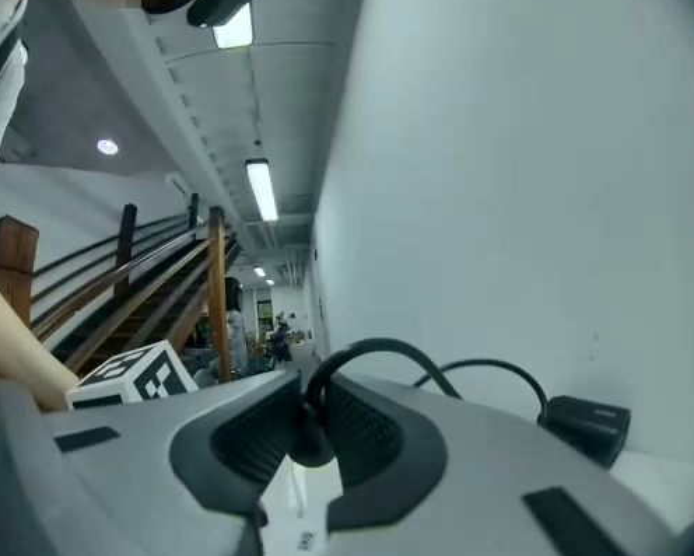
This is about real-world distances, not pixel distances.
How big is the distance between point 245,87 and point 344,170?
1.041m

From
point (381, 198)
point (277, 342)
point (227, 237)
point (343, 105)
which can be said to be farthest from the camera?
point (277, 342)

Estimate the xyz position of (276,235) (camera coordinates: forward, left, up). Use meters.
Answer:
(3.561, 1.247, 0.746)

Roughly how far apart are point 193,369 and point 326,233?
1.714 metres

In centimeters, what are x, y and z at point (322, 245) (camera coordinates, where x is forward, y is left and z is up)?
(239.0, 27.6, 36.8)

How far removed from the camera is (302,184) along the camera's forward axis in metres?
2.578

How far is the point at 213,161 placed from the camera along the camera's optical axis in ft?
5.813

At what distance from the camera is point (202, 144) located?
4.802 ft

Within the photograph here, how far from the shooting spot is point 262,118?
1.428m

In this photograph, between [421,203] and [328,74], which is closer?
[421,203]

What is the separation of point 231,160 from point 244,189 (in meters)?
0.605

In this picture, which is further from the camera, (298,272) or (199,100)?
(298,272)

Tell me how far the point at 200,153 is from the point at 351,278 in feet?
5.834

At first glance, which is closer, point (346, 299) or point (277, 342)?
point (346, 299)

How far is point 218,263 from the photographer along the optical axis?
217.1 cm

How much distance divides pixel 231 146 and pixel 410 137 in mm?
1929

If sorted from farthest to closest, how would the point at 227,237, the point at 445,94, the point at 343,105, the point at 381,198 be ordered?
the point at 227,237 → the point at 343,105 → the point at 381,198 → the point at 445,94

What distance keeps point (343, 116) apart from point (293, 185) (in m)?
1.663

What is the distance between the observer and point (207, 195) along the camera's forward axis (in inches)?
78.71

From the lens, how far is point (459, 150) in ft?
1.311

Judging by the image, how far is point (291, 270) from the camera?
435.0 centimetres

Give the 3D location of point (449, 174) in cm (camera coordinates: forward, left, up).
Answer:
(44.7, -24.6, 23.4)

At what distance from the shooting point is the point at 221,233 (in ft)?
7.482
